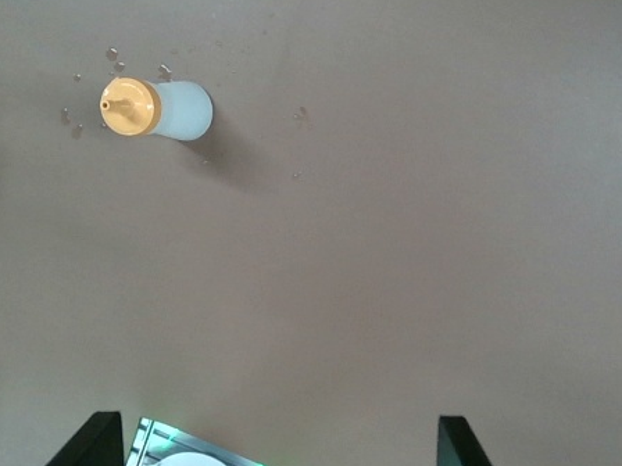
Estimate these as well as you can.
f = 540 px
<question>For a 10 cm opening, is the orange cap located at x=129, y=100 narrow enough? Yes or no?</question>
<answer>Yes.</answer>
<question>what is distance of the orange cap located at x=129, y=100 to the camera</question>
<answer>49.7 cm.</answer>
